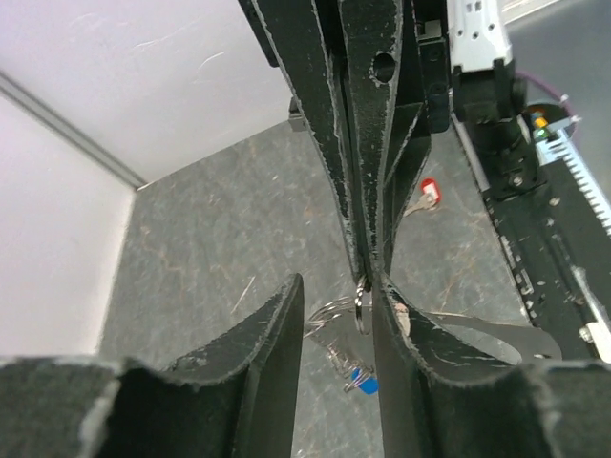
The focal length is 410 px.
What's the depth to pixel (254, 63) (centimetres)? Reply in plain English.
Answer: Estimated at 79.6 centimetres.
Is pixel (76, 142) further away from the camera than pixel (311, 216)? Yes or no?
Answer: Yes.
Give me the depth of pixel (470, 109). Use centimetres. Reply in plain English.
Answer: That's 48.2 centimetres.
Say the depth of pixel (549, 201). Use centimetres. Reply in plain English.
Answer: Close to 49.4 centimetres.
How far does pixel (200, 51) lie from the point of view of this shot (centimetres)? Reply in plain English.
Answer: 77.6 centimetres, roughly.
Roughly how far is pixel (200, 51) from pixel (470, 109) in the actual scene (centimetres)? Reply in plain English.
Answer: It's about 52.3 centimetres.
